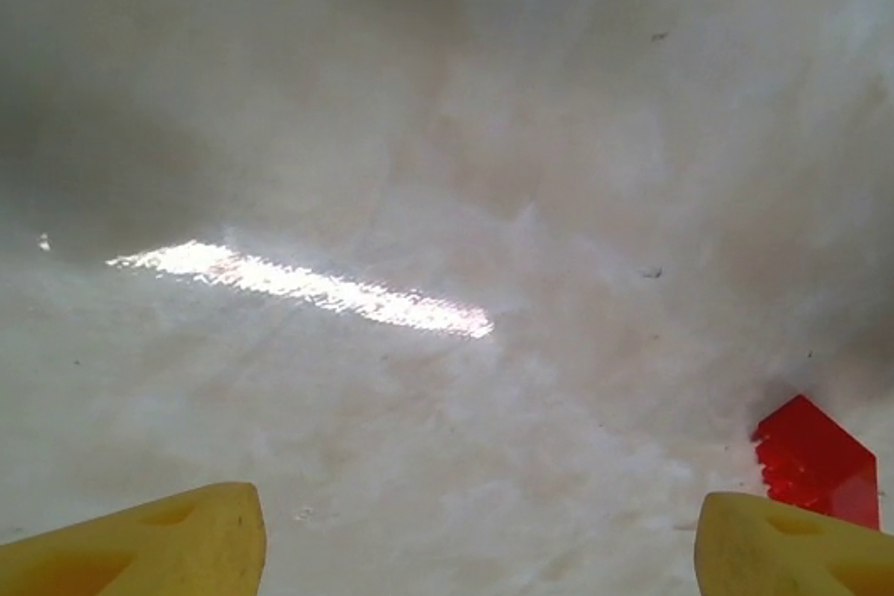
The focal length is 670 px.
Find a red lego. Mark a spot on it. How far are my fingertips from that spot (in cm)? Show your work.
Where the fingertips would meet: at (482, 521), depth ≈ 9.4 cm
Red lego: at (816, 468), depth ≈ 21.1 cm
Forward = object depth − fingertip depth = 21.1 − 9.4 = 11.7 cm
Right of the fingertips ≈ 10.8 cm
Down from the fingertips ≈ 2.6 cm
Straight-line distance = √(forward² + right² + down²) = √(11.7² + 10.8² + 2.6²) = 16.1 cm
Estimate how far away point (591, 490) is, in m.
0.210
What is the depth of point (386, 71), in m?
0.119
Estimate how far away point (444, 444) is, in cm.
17.4
